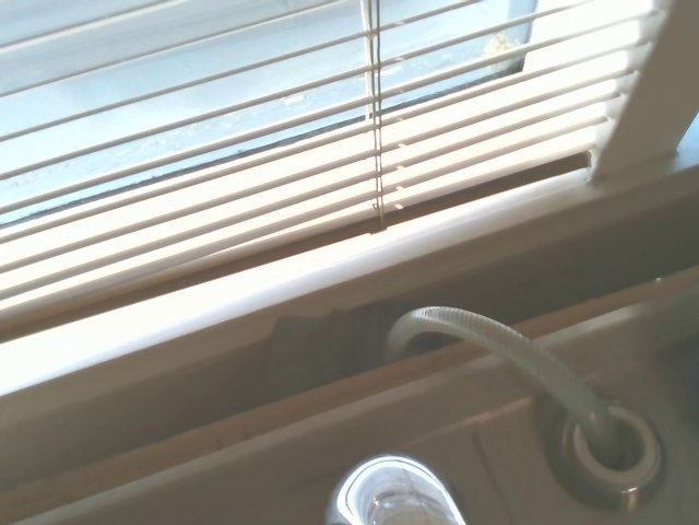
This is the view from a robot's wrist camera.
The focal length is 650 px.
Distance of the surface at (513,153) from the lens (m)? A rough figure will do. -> 0.42 m
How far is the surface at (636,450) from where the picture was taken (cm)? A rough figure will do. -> 28 cm
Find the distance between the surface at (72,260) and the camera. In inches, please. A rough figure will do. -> 14 in
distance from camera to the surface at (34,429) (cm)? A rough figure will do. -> 44 cm
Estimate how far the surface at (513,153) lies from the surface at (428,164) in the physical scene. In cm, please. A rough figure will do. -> 6 cm
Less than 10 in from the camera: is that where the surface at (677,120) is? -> no
